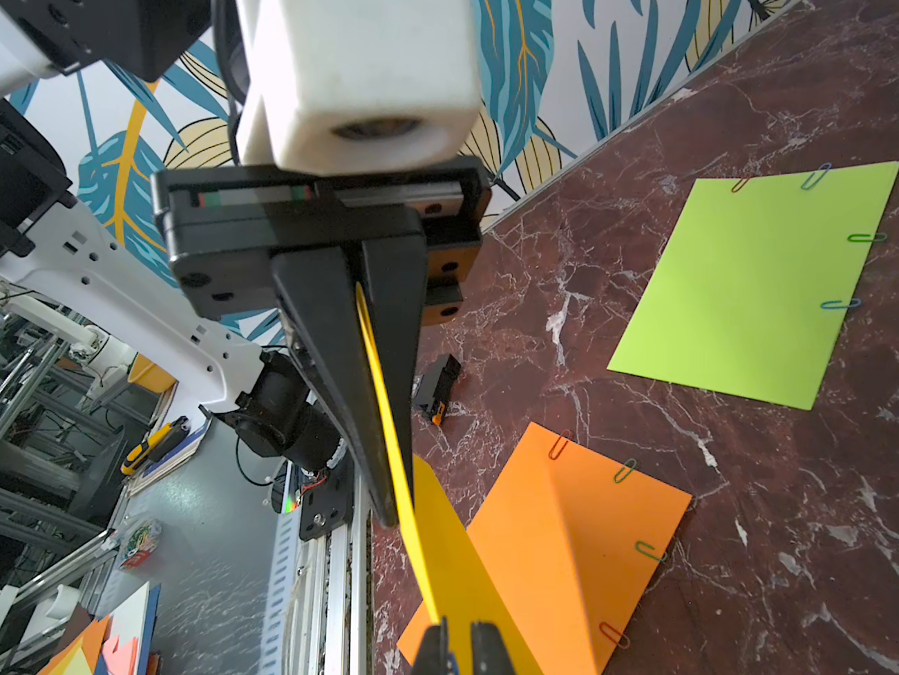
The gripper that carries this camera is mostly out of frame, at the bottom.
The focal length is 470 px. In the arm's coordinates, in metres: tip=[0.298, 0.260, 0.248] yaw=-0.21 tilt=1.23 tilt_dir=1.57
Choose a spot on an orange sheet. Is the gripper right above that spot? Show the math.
Orange sheet: at (561, 524)
Where the gripper would land: (458, 647)
Gap right in the image ≈ -0.047 m (measured parallel to the ground, though from here the point appears right of the landing spot)
Gap up in the image ≈ 0.133 m
Image right, in the arm's axes = (cos(yaw), sin(yaw)) = (cos(-0.21), sin(-0.21)) = (0.978, -0.208)
Image up, in the arm's axes = (-sin(yaw), cos(yaw)) = (0.208, 0.978)
Move = gap right · image right + gap up · image up = -0.047 · (0.978, -0.208) + 0.133 · (0.208, 0.978) = (-0.018, 0.140) m
New position = tip + move = (0.298, 0.260) + (-0.018, 0.140) = (0.280, 0.400) m
Length of the move = √((-0.018)² + 0.140²) = 0.141 m
Lined up (within 0.02 m)? 0.141 ≥ 0.02, so no
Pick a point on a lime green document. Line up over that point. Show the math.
Lime green document: at (732, 326)
Where the gripper would land: (458, 647)
Gap right in the image ≈ 0.114 m
Gap up in the image ≈ 0.247 m
Image right, in the arm's axes = (cos(yaw), sin(yaw)) = (cos(-0.21), sin(-0.21)) = (0.978, -0.208)
Image up, in the arm's axes = (-sin(yaw), cos(yaw)) = (0.208, 0.978)
Move = gap right · image right + gap up · image up = 0.114 · (0.978, -0.208) + 0.247 · (0.208, 0.978) = (0.163, 0.218) m
New position = tip + move = (0.298, 0.260) + (0.163, 0.218) = (0.461, 0.478) m
Length of the move = √(0.163² + 0.218²) = 0.272 m
Lined up before the move (within 0.02 m)? 0.272 ≥ 0.02, so no
